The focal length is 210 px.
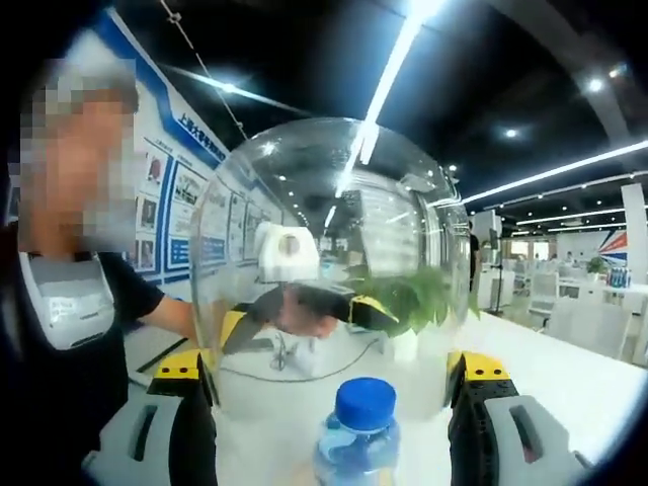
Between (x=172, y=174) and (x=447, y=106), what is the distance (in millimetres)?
3091

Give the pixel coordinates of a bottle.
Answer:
[356, 437]

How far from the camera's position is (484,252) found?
10.585ft

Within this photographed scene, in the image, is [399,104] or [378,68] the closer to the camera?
[378,68]

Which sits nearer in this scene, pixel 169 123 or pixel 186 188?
pixel 169 123

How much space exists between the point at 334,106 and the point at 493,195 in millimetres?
3624

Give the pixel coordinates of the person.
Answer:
(61, 334)

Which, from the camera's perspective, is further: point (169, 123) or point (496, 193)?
point (496, 193)

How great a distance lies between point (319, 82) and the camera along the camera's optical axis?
1.871m

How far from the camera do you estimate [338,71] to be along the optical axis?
1676 mm

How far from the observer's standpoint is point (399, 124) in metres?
2.471

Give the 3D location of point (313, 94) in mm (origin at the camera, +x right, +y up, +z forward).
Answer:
(-229, 1841, 2077)

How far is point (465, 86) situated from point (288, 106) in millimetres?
2168

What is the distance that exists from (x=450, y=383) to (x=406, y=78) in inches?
100.38

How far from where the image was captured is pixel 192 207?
6.615 feet

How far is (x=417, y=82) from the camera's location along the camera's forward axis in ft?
5.447

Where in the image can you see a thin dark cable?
(310,380)

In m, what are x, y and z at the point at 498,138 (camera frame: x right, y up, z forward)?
(2.309, 1.537, 2.009)

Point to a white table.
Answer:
[567, 375]

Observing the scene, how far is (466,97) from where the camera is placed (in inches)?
63.77

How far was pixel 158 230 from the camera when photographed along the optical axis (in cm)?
143.7
